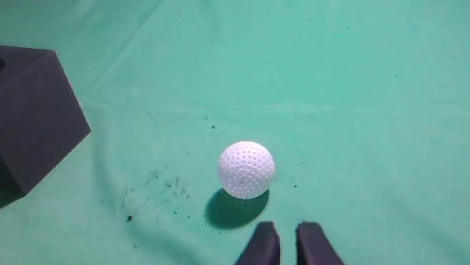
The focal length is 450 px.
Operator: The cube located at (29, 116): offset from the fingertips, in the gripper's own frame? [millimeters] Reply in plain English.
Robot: In the end effector's frame, the offset from the fingertips to the cube located at (29, 116) is 182 millimeters left, 60 millimeters down and 211 millimeters forward.
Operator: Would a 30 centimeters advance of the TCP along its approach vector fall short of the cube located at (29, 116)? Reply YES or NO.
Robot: NO
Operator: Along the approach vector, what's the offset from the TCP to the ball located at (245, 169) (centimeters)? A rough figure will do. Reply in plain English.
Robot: To be level with the ball located at (245, 169), the gripper must still advance 15 centimeters.
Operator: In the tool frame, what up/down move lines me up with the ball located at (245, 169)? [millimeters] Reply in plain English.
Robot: The gripper's vertical error to the ball located at (245, 169), expressed in its own frame, is 73 millimeters down.
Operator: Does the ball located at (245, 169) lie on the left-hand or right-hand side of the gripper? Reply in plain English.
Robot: For alignment with the ball located at (245, 169), the direction of travel is left.
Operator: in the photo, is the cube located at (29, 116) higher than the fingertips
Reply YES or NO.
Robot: YES.
